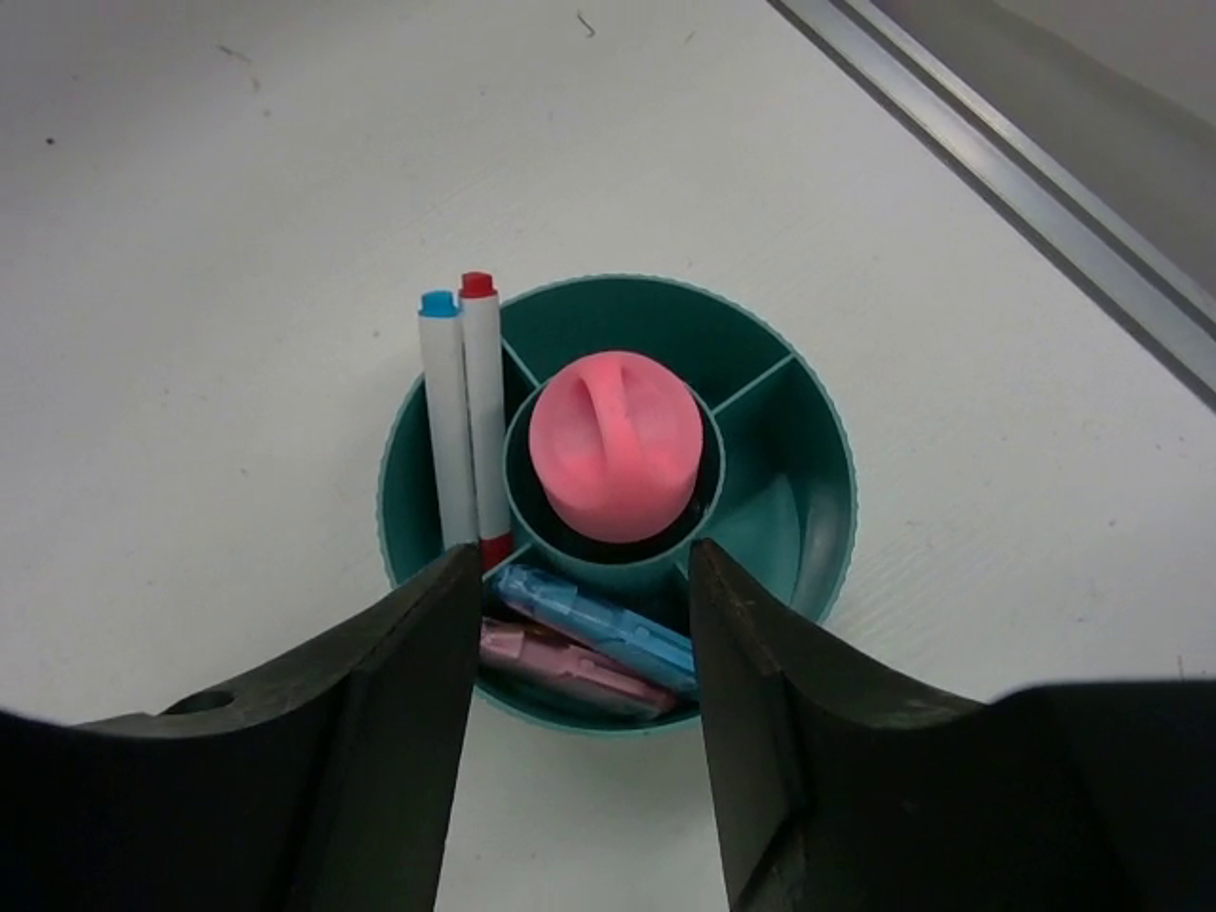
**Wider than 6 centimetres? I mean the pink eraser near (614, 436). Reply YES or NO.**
NO

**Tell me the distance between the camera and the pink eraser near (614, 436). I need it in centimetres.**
16.9 centimetres

